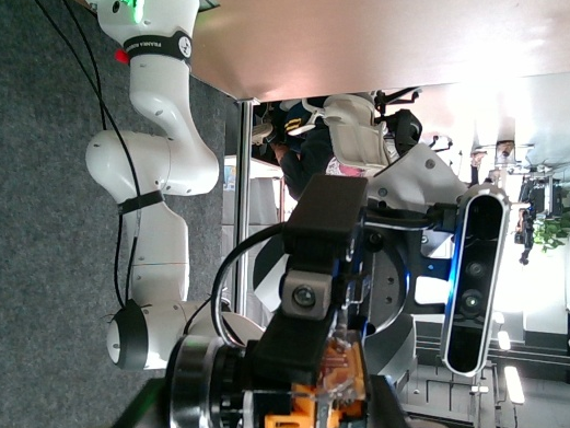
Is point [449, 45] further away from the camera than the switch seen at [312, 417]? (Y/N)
Y
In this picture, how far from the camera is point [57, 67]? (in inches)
From where the picture was taken, point [57, 67] is about 36.4 inches away.
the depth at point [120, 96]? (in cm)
Seen from the camera, point [120, 96] lies at a depth of 109.1 centimetres.
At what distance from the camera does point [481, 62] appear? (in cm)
The camera sees point [481, 62] at a depth of 117.7 centimetres.
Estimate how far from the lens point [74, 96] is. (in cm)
Relative to the camera, point [74, 96] sits at a depth of 96.8 centimetres.
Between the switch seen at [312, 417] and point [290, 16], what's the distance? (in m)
Straight-line distance, the switch seen at [312, 417] to point [290, 16]: 0.974 metres.
